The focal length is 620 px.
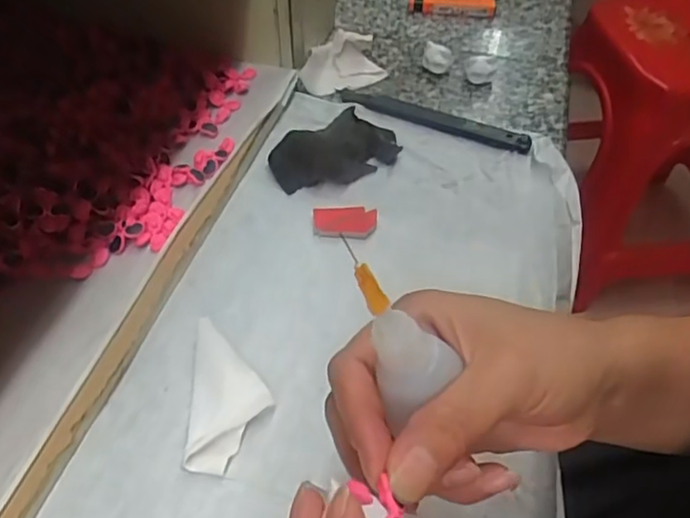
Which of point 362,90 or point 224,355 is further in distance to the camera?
point 362,90

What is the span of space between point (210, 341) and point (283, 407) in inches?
2.11

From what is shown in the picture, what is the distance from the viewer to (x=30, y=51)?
0.45m

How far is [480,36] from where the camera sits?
1.836ft

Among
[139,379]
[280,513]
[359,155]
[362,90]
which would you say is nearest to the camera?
[280,513]

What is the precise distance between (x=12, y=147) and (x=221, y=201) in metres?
0.13

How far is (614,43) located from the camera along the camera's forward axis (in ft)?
3.90

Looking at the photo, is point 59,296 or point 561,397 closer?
point 561,397

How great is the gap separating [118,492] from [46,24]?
0.36 m

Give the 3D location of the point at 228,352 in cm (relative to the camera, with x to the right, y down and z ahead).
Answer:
(-6.1, 4.8, 32.6)

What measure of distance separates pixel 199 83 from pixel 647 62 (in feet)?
2.98

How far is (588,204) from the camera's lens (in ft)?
3.75

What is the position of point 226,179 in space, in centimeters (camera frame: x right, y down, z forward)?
(-7.5, -5.1, 39.5)

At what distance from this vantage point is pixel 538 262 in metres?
0.39

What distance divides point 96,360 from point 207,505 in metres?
0.09

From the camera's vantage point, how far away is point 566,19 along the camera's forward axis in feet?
1.96

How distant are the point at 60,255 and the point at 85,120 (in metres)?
0.10

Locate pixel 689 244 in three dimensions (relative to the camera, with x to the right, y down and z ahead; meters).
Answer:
(0.676, -0.028, 1.229)

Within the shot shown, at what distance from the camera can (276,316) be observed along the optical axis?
347 millimetres

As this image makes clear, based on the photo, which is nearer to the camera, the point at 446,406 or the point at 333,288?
the point at 446,406

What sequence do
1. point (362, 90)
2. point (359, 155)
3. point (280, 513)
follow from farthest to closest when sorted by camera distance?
1. point (362, 90)
2. point (359, 155)
3. point (280, 513)

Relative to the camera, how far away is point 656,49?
3.553 ft

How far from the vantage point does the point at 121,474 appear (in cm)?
28.7
